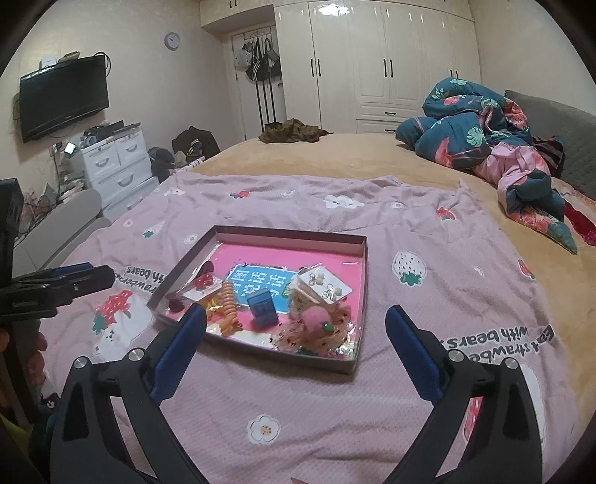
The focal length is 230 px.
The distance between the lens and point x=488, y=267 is 30.6 centimeters.
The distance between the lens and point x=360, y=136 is 141.8 centimeters.
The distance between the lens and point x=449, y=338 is 23.3 centimeters.
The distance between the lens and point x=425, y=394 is 6.1 centimeters.
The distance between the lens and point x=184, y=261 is 37.9 centimeters.
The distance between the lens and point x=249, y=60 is 242.3 centimeters.
